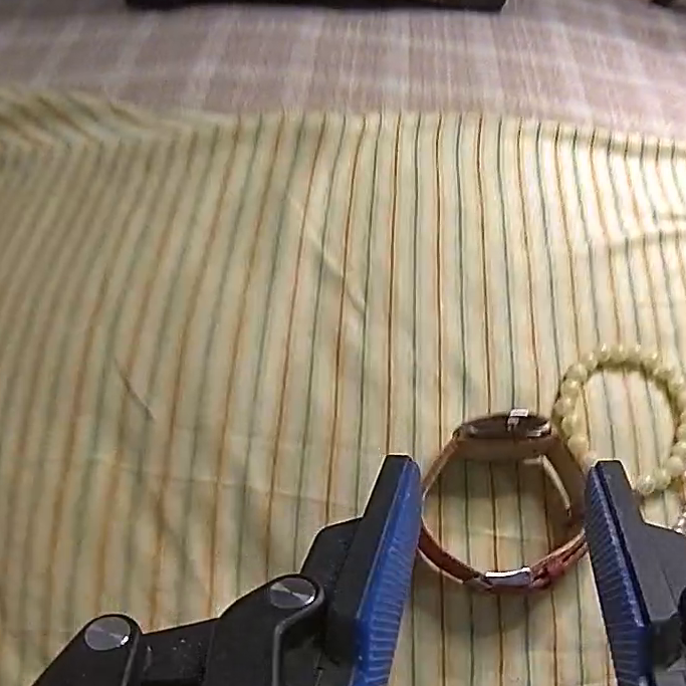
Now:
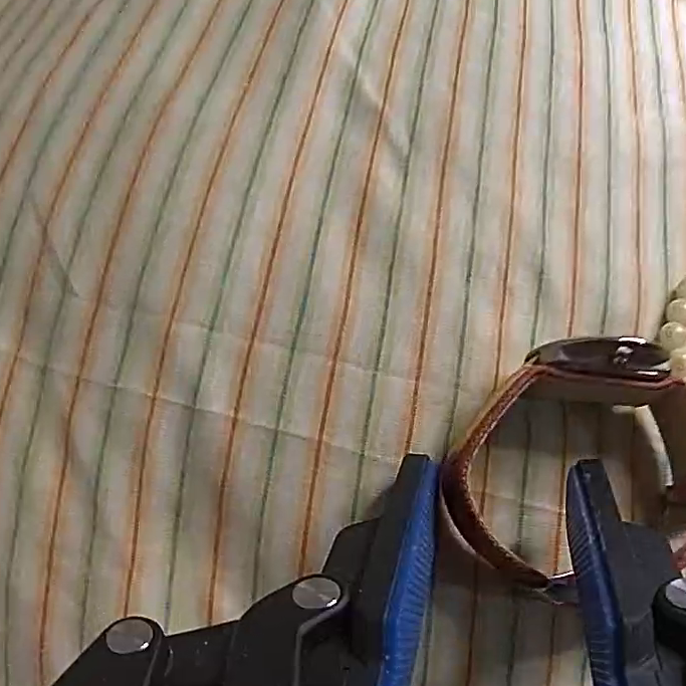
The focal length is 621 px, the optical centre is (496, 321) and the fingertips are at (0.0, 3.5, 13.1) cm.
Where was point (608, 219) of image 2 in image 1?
[510, 331]
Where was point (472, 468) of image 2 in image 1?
[429, 510]
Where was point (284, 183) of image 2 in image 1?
[285, 335]
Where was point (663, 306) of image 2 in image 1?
[557, 387]
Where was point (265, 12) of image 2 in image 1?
[253, 211]
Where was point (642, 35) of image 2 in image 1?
[530, 182]
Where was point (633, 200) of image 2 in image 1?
[528, 314]
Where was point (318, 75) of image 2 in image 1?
[297, 256]
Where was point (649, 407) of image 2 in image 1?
[546, 457]
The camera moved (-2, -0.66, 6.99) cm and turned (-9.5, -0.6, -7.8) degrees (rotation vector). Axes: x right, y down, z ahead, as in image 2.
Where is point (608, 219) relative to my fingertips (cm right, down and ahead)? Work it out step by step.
Match in image 1: (510, 331)
Lens distortion: small
Corrected for the turn = (510, 331) rotated by (9.5, 0.6, 7.8) degrees = (522, 230)
Disparity in x = 522 - 608 = -86 px
Pixels from centre = 522 - 496 = 26 px
Depth = (focal length * move right - pixels from centre * move ahead) / disparity = (621 * (-2) - 26 * 6.99) / (-86) = (-1242 - 181.74) / (-86) = -1423.74 / (-86) = 16.6 cm
Right of the camera = (x - centre x) * depth / focal length = (608 - 496) * 16.6 / 621 = 3.0 cm
Down from the camera = (y - centre y) * depth / focal length = (219 - 321) * 16.6 / 621 = -2.7 cm
Offset = (right, down, depth) - fingertips = (3.0, -2.7, 16.6) - (0.0, 3.5, 13.1) = (3.0, -6.2, 3.5) cm
Between the fingers? no
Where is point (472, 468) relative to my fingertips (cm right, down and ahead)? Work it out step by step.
Match in image 1: (429, 510)
Lens distortion: too large to triangulate
Depth ~ 13.0 cm
Right of the camera = (x - centre x) * depth / focal length = (472 - 496) * 13.0 / 621 = -0.5 cm
Down from the camera = (y - centre y) * depth / focal length = (468 - 321) * 13.0 / 621 = 3.1 cm
Offset = (right, down, depth) - fingertips = (-0.5, 3.1, 13.0) - (0.0, 3.5, 13.1) = (-0.5, -0.4, -0.1) cm
Between the fingers? yes
